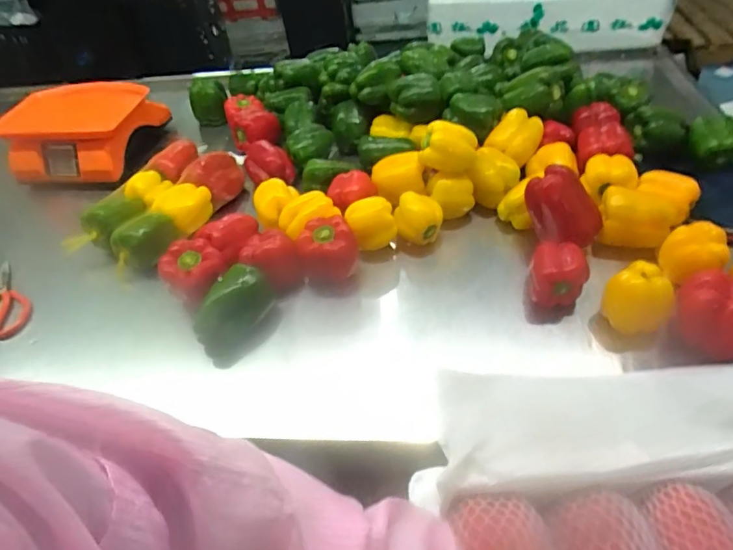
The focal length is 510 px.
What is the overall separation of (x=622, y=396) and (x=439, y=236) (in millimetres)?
369

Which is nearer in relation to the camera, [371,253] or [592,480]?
[592,480]

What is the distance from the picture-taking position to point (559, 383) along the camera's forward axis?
61.0cm

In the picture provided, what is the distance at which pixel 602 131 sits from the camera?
33.85 inches

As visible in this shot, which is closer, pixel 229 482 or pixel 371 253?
pixel 229 482

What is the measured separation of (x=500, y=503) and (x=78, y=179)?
0.993m

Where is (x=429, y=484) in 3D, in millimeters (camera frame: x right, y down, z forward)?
(62, 207, 507)

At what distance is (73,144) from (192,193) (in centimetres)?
29.3

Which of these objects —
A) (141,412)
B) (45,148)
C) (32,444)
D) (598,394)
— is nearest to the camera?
(32,444)

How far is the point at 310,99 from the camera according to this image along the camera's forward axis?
111.4 centimetres

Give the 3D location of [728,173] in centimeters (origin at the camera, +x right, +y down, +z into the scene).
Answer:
(59.2, -16.6, 83.7)

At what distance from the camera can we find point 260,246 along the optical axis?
2.531 ft

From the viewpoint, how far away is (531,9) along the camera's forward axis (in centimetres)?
129.7

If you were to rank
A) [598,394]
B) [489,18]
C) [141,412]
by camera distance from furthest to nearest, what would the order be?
[489,18], [598,394], [141,412]

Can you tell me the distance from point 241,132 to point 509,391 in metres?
0.749

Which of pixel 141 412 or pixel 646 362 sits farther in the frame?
pixel 646 362

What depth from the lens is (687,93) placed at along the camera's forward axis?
1257 millimetres

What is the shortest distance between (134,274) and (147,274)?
2.6cm

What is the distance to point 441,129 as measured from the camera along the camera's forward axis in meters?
0.813

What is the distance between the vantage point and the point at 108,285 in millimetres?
891

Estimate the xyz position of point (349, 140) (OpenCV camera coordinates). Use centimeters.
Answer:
(-3.5, -27.1, 103.2)

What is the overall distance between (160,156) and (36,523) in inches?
33.15

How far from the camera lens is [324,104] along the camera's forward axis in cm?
110.5
